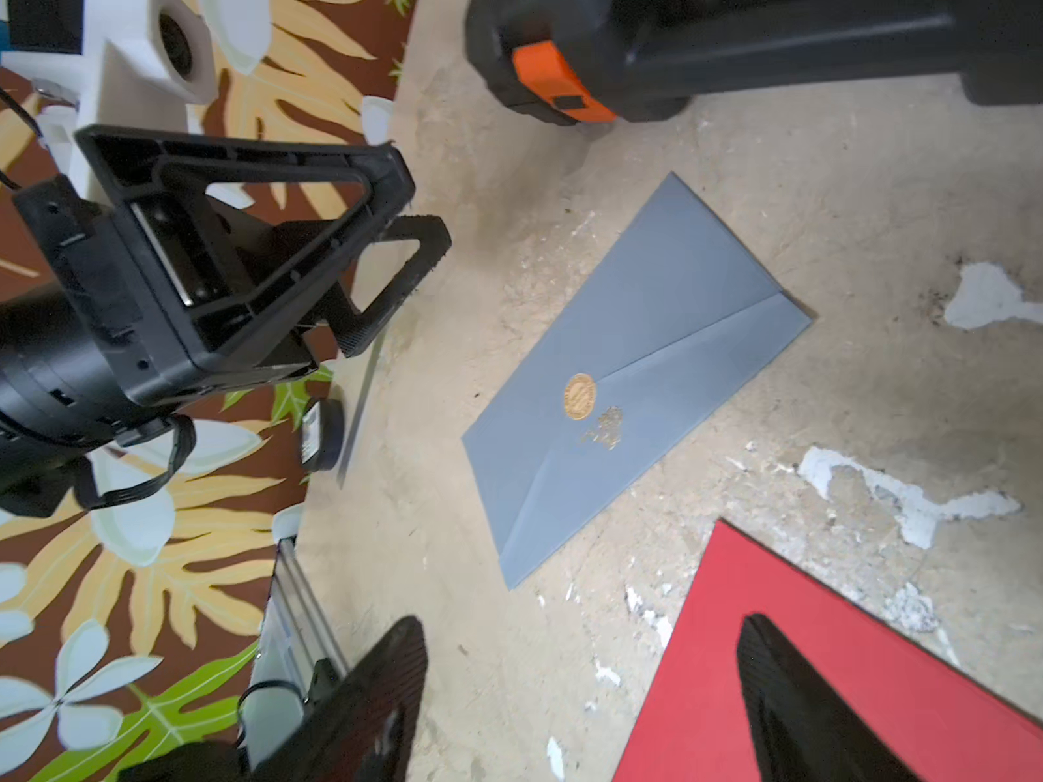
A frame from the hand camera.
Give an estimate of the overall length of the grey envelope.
Approximately 8.5 inches.
